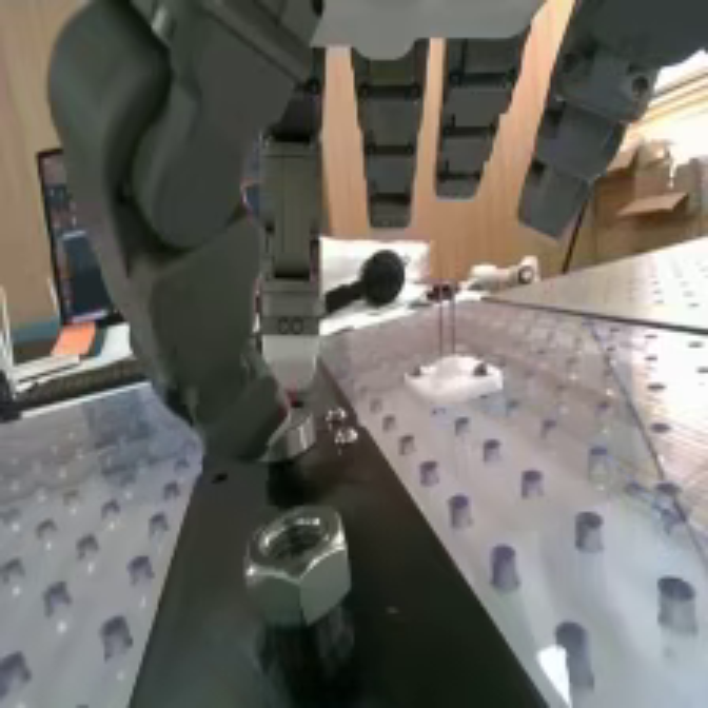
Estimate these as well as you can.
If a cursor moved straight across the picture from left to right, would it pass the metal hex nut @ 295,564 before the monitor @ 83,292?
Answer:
No
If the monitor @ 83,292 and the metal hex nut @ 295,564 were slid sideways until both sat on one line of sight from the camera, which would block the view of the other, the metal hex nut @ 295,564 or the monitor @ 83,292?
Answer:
The metal hex nut
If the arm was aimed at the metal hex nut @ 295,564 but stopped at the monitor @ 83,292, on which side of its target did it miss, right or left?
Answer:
Left
